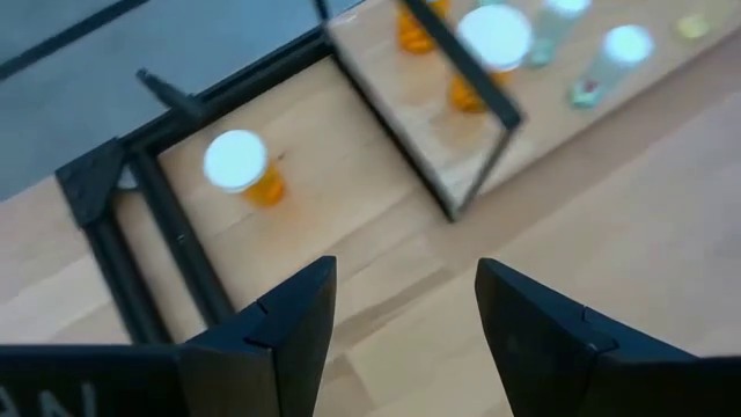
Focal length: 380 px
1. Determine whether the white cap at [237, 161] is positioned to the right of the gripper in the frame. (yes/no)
No.
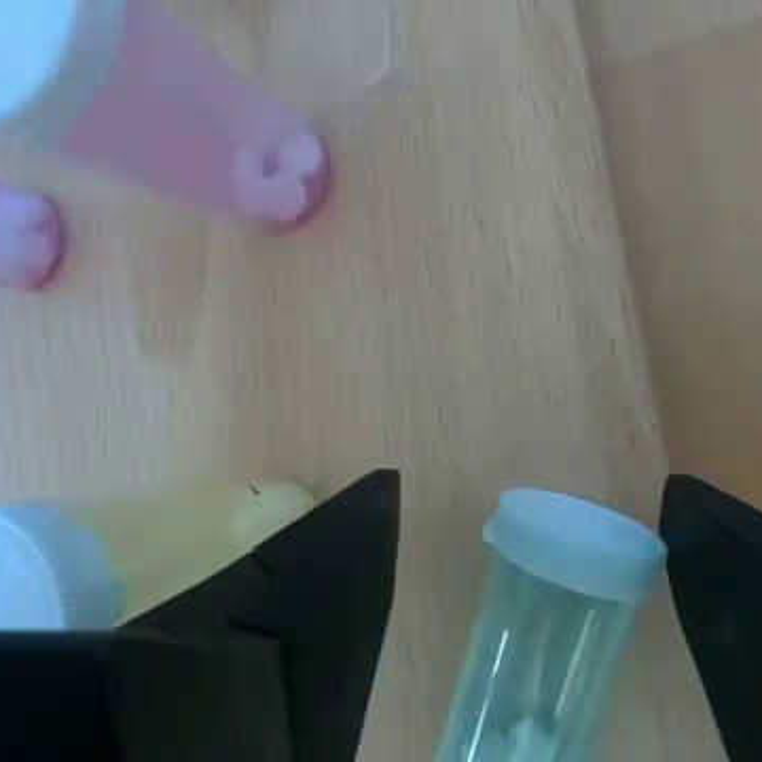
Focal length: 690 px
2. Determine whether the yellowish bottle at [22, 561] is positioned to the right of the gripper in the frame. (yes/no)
No.
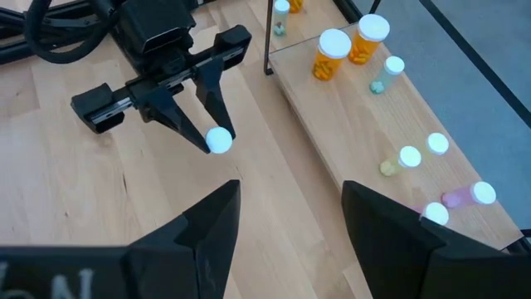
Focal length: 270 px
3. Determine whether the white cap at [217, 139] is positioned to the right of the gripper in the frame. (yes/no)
No.
